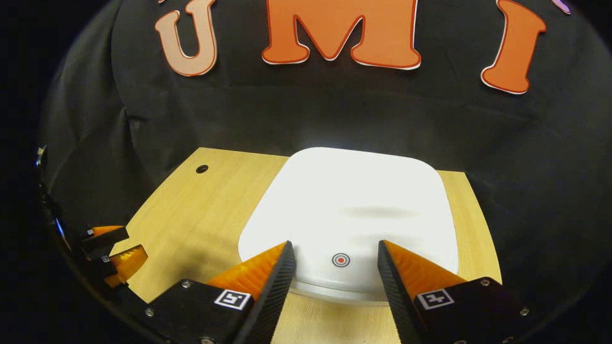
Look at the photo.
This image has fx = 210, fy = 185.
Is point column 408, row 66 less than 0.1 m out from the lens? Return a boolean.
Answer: false
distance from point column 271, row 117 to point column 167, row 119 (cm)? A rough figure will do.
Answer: 46 cm
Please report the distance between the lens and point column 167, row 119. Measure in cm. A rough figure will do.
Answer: 64 cm
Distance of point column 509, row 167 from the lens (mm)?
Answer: 381 mm
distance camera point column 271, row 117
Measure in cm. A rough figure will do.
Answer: 55 cm
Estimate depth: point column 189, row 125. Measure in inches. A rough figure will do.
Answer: 27 in
